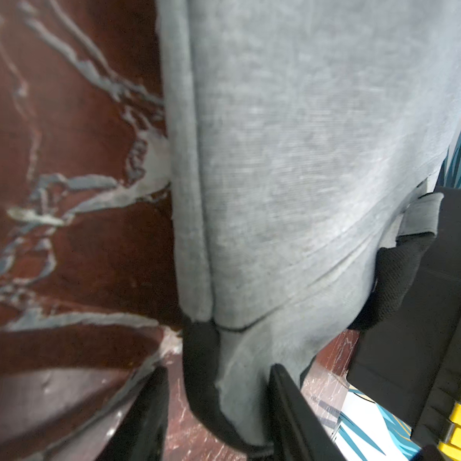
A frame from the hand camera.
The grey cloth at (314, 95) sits 9 centimeters from the gripper's fingertips.
